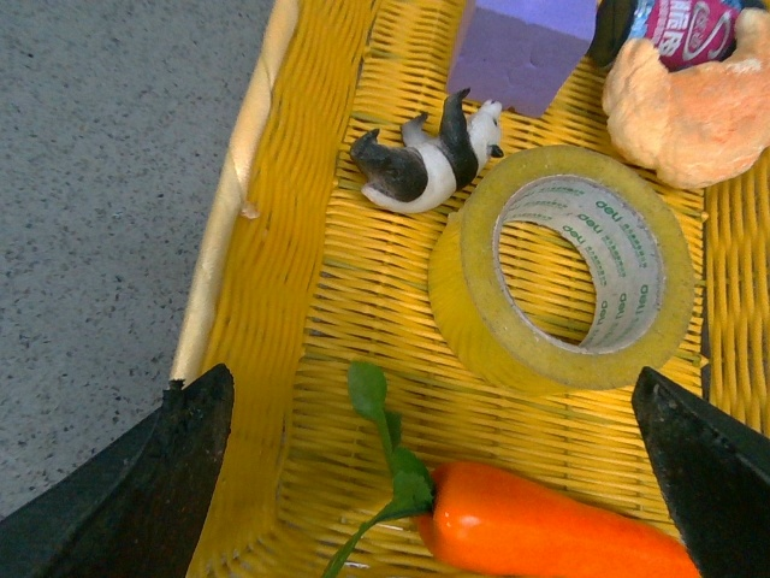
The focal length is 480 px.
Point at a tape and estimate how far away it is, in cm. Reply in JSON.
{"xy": [573, 192], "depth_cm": 22.2}
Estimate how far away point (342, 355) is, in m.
0.220
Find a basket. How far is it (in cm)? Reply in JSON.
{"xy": [311, 276], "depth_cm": 22.5}
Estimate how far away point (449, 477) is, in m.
0.190
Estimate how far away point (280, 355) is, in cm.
19.9
